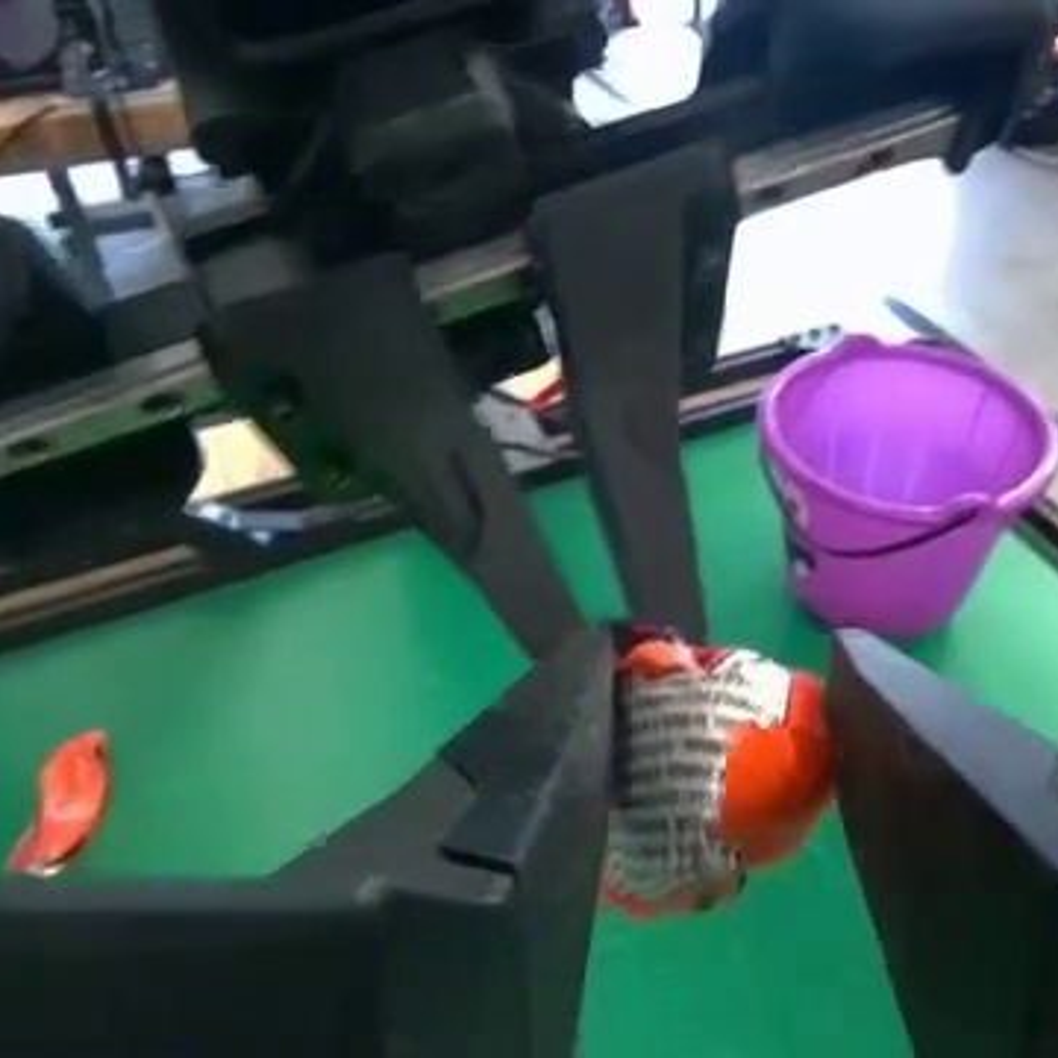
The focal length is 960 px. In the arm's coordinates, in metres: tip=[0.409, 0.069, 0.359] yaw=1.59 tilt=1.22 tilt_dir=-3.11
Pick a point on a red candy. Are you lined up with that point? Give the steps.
Red candy: at (700, 771)
Where the gripper would land if it went straight down: (747, 687)
Offset right in the image ≈ -0.006 m
Offset up in the image ≈ -0.011 m
Image right, in the arm's axes = (cos(yaw), sin(yaw)) = (cos(1.59), sin(1.59)) = (-0.019, 1.000)
Image up, in the arm's axes = (-sin(yaw), cos(yaw)) = (-1.000, -0.019)
Move = offset right × image right + offset up × image up = -0.006 × (-0.019, 1.000) + (-0.011) × (-1.000, -0.019) = (0.011, -0.006) m
New position = tip + move = (0.409, 0.069) + (0.011, -0.006) = (0.420, 0.063) m
Length of the move = √(0.011² + (-0.006)²) = 0.013 m
Lined up (within 0.02 m)? 0.013 < 0.02, so yes
